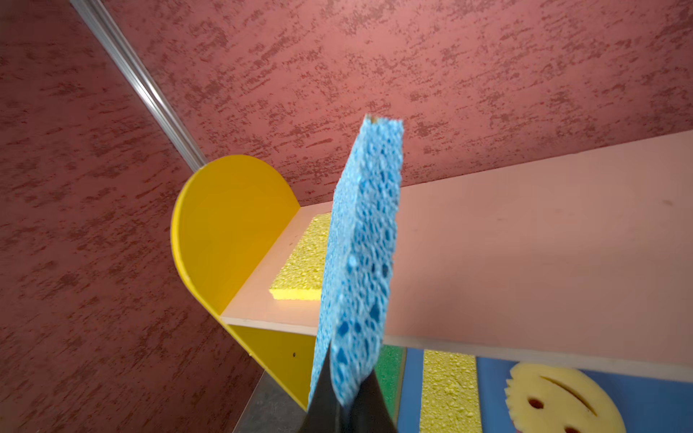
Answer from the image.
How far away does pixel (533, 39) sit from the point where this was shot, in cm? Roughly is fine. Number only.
30
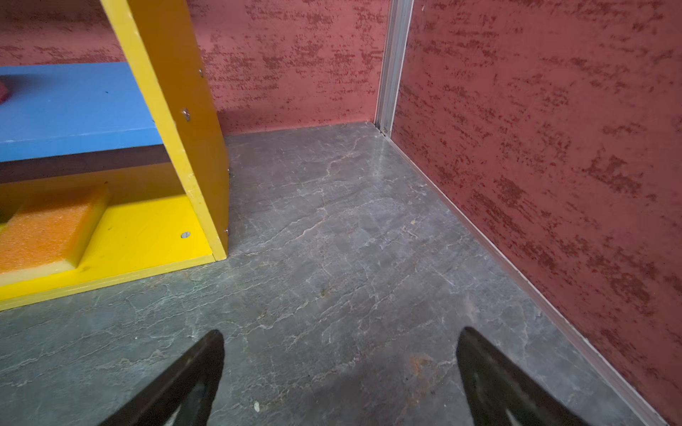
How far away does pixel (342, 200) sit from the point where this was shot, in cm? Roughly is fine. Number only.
34
